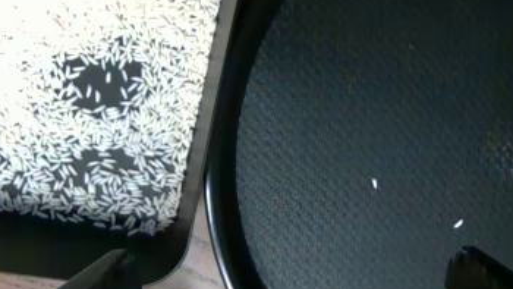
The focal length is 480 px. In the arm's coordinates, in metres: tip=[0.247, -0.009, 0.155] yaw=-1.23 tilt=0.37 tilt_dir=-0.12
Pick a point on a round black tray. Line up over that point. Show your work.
Round black tray: at (484, 60)
Going straight down, the gripper lands at: (242, 128)
Error right in the picture ≈ 0.137 m
Error up in the picture ≈ 0.037 m
Picture right, in the arm's axes = (cos(yaw), sin(yaw)) = (cos(-1.23), sin(-1.23)) = (0.334, -0.942)
Picture up, in the arm's axes = (-sin(yaw), cos(yaw)) = (0.942, 0.334)
Move = error right × picture right + error up × picture up = 0.137 × (0.334, -0.942) + 0.037 × (0.942, 0.334) = (0.081, -0.117) m
New position = tip + move = (0.247, -0.009) + (0.081, -0.117) = (0.328, -0.126) m
Length of the move = √(0.081² + (-0.117)²) = 0.142 m
Lined up already (within 0.02 m)? 0.142 ≥ 0.02, so no
